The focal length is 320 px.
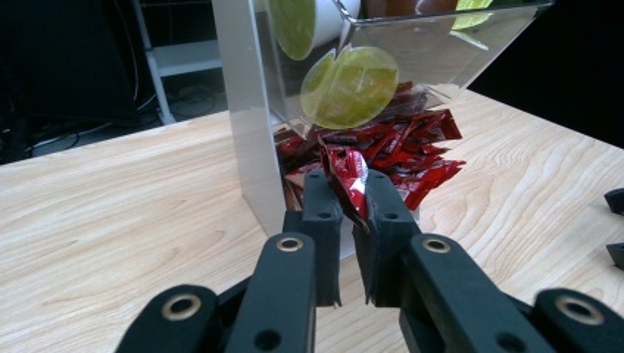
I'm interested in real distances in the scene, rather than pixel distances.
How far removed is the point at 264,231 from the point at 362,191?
0.219 m

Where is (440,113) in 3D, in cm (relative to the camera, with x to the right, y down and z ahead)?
(8.8, -4.2, 21.5)

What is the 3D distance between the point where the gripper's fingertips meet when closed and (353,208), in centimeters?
2.1

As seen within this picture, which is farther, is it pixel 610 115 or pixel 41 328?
pixel 610 115

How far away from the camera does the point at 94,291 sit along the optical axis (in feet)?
0.805

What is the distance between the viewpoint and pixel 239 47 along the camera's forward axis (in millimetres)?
209

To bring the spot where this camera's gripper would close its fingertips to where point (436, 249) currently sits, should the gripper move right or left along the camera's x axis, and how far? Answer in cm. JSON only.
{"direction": "right", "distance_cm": 1.8}

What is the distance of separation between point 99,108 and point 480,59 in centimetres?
166.6

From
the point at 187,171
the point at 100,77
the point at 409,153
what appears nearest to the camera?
the point at 409,153

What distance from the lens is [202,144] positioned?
0.416 meters

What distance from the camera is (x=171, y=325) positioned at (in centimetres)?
5.2

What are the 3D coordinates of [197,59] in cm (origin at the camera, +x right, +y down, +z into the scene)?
(-59.1, -61.1, 166.4)

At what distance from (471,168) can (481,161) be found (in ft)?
0.088

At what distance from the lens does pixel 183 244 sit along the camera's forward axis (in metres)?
0.285

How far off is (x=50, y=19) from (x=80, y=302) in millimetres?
1459

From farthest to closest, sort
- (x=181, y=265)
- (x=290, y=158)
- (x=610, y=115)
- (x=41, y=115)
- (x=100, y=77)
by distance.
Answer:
(x=41, y=115) > (x=100, y=77) > (x=610, y=115) > (x=181, y=265) > (x=290, y=158)

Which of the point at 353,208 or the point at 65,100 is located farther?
the point at 65,100

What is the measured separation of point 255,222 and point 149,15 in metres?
1.664

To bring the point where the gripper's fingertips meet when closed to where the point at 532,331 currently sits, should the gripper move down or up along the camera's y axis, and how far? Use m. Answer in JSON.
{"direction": "down", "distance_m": 0.017}

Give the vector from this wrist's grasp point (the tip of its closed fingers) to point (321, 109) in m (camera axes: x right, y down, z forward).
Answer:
(-0.005, -0.042, 0.058)

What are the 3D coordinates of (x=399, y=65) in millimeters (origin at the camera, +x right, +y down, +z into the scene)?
(46, -57, 165)

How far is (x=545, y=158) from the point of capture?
413 millimetres

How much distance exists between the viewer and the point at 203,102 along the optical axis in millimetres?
1894

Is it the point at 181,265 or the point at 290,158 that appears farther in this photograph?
the point at 181,265

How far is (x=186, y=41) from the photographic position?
5.637 feet

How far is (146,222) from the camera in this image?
305 mm

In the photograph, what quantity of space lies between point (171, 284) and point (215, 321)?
0.738ft
